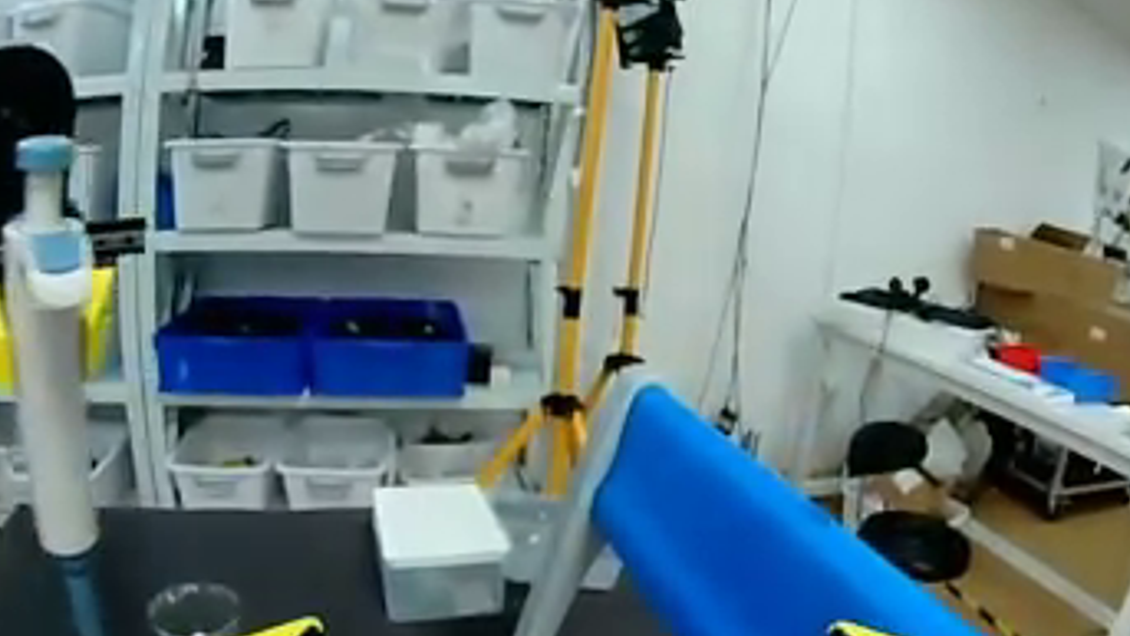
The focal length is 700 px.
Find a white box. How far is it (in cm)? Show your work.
Location: (439, 532)
Edges: (378, 556), (510, 548)
Span in the image = √((510 − 378)² + (556 − 548)²) = 132 px
Actual span ≈ 10.7 cm
Distance = focal length × actual span / span in the image = 700 × 10.7 / 132 = 56.7 cm
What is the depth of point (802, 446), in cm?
274.0
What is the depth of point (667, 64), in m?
1.83
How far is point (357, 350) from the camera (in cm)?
170.3
